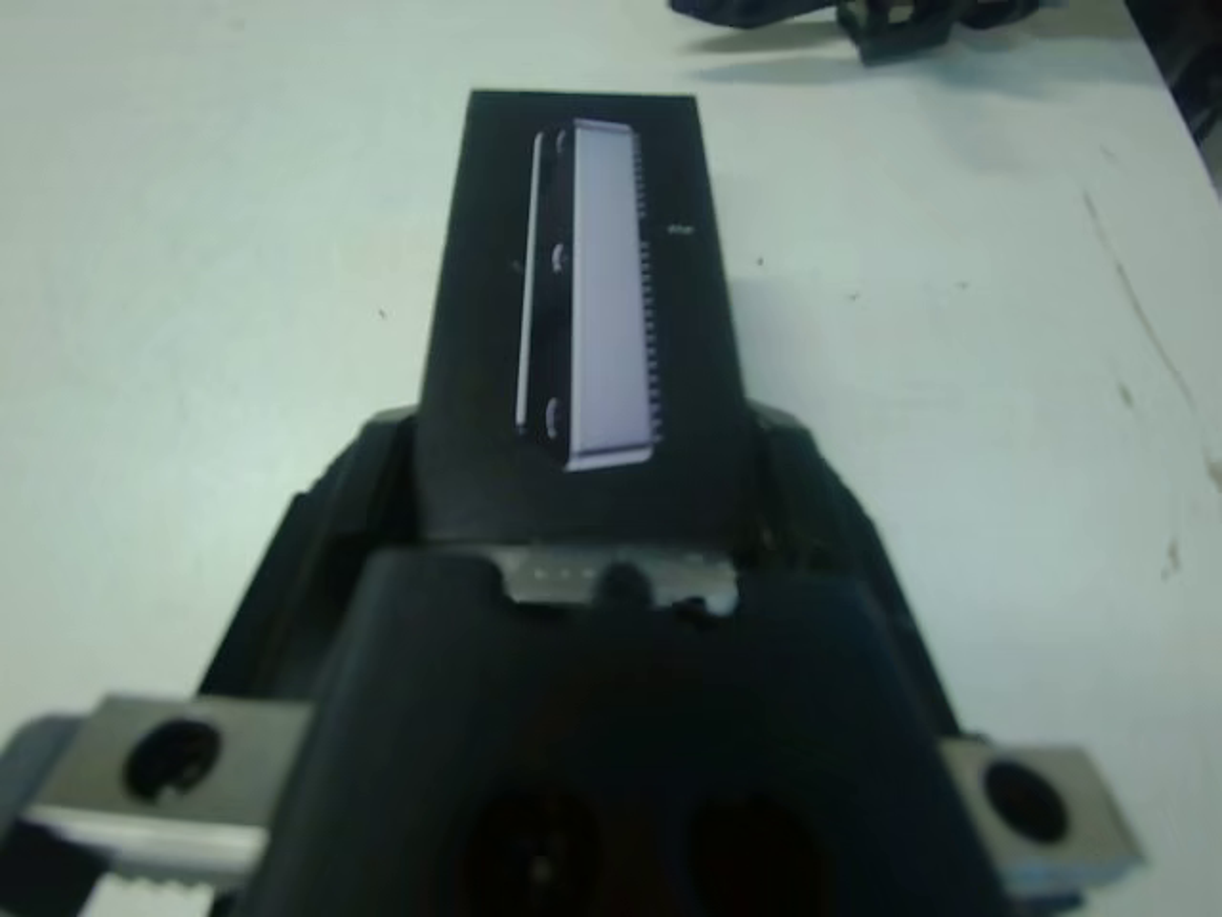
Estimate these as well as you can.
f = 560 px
Would the lid at pixel (579, 352) make it through a 0.1 metres-wide passage? Yes or no?
yes
